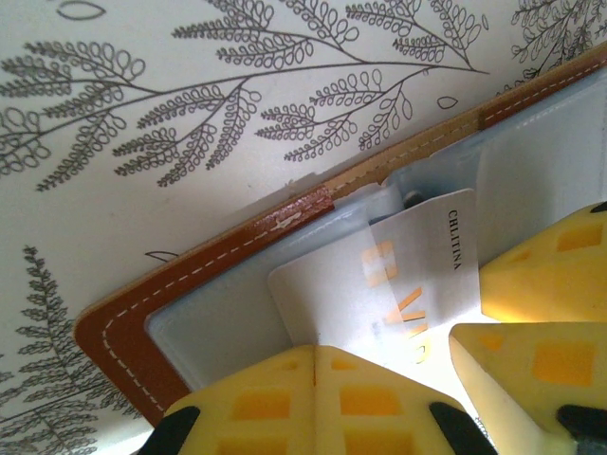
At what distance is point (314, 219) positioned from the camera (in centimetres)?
8.3

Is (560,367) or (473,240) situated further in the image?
(473,240)

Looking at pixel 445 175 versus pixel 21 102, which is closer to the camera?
pixel 21 102

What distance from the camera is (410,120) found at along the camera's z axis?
8.9cm

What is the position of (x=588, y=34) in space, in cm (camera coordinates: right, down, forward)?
(8.1, -5.6, 10.5)

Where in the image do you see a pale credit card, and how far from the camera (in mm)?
(398,275), 93 mm

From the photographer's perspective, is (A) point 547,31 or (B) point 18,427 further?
(A) point 547,31

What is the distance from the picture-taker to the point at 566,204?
0.121 metres

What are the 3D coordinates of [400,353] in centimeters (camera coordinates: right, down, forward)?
(2.6, 3.5, 10.3)

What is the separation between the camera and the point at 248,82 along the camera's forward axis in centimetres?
7.0

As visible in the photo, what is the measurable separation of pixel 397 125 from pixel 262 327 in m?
0.057

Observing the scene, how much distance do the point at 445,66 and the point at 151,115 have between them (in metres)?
0.068

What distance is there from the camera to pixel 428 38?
83 mm

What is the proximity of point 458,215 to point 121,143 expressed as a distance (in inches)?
3.04

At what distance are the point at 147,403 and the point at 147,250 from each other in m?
0.036

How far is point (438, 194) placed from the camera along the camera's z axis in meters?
0.094

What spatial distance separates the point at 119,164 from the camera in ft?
0.213

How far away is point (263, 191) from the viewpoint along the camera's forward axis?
0.079 m
